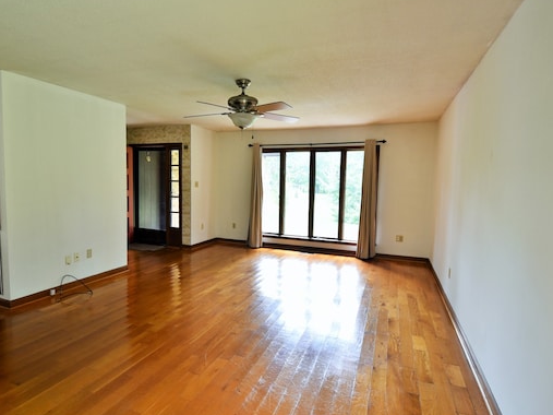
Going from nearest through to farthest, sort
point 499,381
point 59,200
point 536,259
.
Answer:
point 536,259
point 499,381
point 59,200

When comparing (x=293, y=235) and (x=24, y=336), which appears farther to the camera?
(x=293, y=235)

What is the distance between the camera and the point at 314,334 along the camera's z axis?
9.94ft

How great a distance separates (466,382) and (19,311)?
13.5ft

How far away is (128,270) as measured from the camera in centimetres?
481

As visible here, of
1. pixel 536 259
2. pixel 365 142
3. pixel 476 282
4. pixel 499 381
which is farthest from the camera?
pixel 365 142

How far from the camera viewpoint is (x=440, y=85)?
11.4 ft

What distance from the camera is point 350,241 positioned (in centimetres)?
623

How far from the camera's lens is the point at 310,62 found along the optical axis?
2808 mm

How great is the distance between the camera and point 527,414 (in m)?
1.62

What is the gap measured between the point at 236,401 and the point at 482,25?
9.48 ft

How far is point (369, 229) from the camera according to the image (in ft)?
19.2

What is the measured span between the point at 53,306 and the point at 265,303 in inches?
91.4

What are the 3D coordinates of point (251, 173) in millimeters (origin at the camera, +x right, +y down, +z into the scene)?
(-544, -726, 6809)

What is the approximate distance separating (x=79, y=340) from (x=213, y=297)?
4.77 feet

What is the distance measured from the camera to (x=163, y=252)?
5990mm

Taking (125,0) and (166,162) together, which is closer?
(125,0)

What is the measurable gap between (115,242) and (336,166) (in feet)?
13.3

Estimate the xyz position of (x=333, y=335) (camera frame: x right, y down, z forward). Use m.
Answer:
(0.52, 1.18, 3.02)

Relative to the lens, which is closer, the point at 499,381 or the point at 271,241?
the point at 499,381

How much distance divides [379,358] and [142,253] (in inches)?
184

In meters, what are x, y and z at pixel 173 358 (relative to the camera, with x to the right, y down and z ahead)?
(-0.81, 1.19, 2.50)

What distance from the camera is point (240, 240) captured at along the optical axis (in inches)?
276
